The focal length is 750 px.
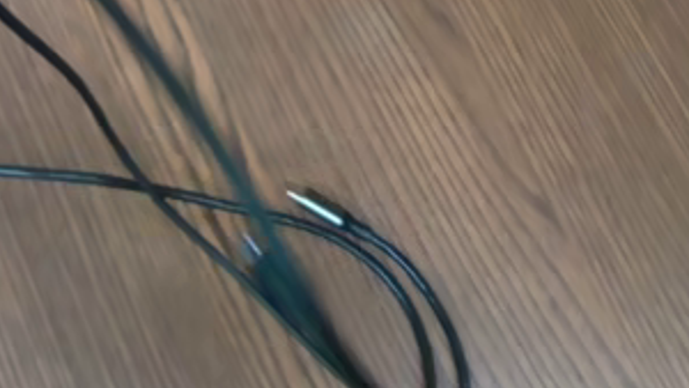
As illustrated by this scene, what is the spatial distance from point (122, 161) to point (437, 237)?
0.15 metres

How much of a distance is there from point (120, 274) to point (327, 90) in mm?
130

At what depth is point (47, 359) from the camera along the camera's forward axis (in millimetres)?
333

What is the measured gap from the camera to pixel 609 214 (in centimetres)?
36.8

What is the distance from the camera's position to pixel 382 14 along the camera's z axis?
1.291 feet

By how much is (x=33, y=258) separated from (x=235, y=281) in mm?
88

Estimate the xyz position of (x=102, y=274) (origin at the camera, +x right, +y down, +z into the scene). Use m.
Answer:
(-0.106, 0.036, 0.345)

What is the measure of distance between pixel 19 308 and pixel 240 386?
10.0cm

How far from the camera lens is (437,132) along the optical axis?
376 mm

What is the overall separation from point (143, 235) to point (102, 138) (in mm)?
50

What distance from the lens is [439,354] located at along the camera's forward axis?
340 mm

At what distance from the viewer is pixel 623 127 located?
0.38m

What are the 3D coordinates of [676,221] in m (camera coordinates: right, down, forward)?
(0.172, 0.014, 0.369)

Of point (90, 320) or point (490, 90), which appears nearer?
point (90, 320)

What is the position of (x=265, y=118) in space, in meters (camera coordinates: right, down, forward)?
(-0.037, -0.036, 0.372)

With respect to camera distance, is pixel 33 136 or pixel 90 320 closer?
pixel 90 320

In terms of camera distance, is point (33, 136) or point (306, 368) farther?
point (33, 136)

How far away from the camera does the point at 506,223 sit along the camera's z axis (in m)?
0.36

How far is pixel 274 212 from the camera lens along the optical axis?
0.36 meters

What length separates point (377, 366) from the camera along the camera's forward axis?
13.31 inches

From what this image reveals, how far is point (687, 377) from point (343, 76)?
0.23 metres
